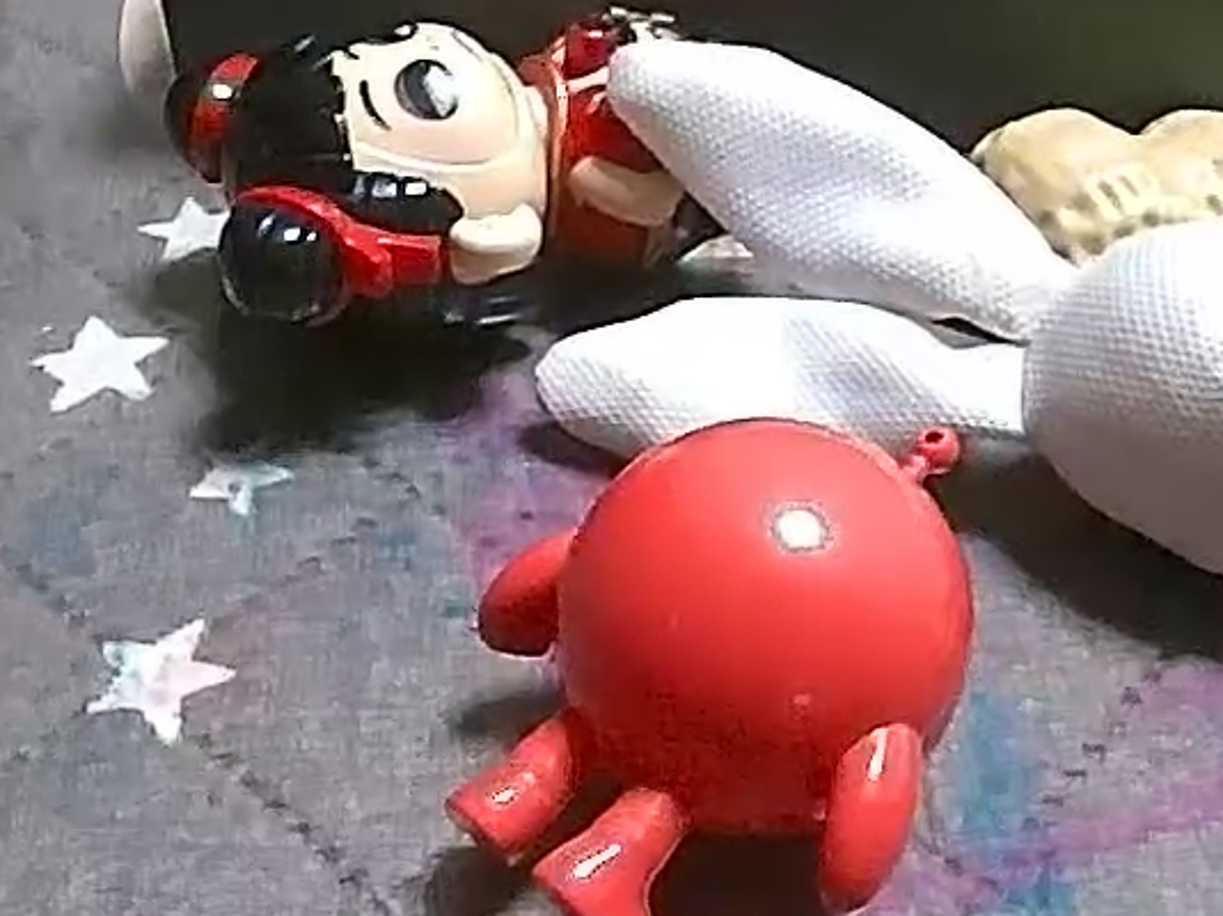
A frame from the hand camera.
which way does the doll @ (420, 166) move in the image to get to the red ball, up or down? down
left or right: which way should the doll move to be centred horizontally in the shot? right
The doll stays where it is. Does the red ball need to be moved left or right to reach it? left
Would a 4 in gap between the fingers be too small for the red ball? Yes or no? no
